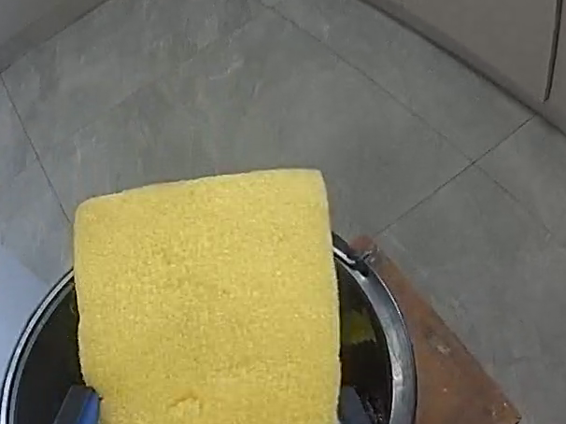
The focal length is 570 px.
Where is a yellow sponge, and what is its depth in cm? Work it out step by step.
Position in the image: (209, 337)
Opposite edges: (101, 400), (337, 388)
Size in the image = √((337 − 101)² + (400 − 388)²) = 236 px
Real size ≈ 4.4 cm
Distance = focal length × real size / size in the image = 570 × 4.4 / 236 = 10.6 cm
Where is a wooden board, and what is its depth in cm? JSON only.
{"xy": [463, 413], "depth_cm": 45.9}
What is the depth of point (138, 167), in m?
1.358
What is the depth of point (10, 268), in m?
0.879
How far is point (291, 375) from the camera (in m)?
0.102
